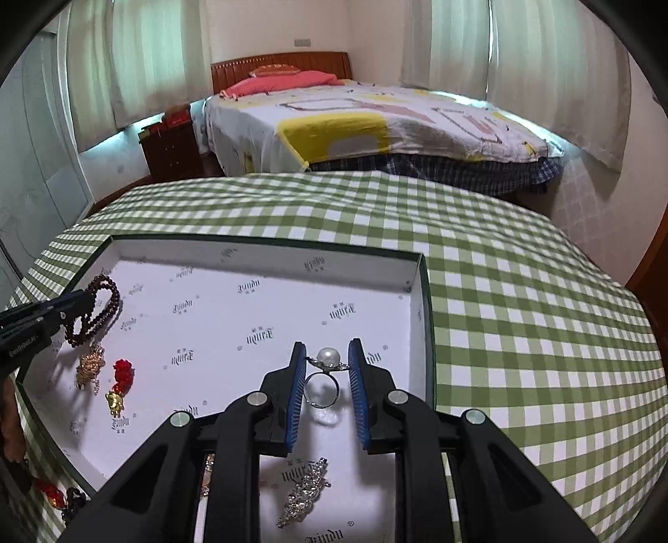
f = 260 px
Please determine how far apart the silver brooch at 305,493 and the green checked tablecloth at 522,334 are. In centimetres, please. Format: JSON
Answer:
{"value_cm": 18.8}
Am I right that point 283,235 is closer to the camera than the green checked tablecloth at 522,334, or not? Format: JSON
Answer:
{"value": false}
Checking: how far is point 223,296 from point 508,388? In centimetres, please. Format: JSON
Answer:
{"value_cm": 22.2}
